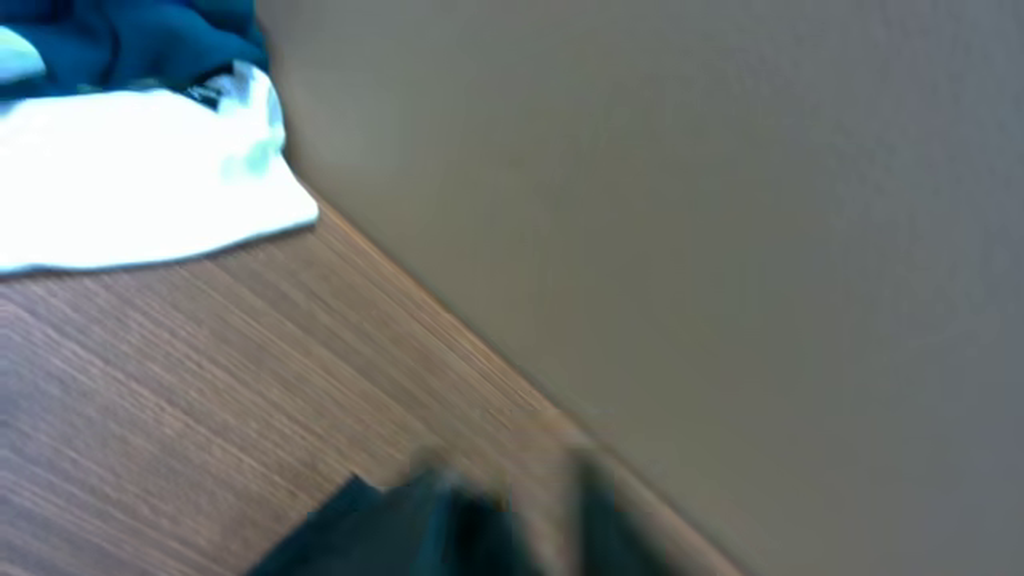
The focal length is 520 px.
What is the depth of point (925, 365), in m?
0.309
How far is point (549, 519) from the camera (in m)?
0.328
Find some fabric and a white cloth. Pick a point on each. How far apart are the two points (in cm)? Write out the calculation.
Fabric: pixel (112, 45), depth ~ 23.8 cm
White cloth: pixel (148, 178), depth ~ 24.6 cm
Gap in the image plane ~ 6.1 cm
Depth gap = 24.6 - 23.8 = 0.8 cm
Straight-line distance = sqrt(gap in the image plane**2 + depth gap**2) = sqrt(6.1**2 + 0.8**2) = 6.2 cm
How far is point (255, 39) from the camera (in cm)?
29.0
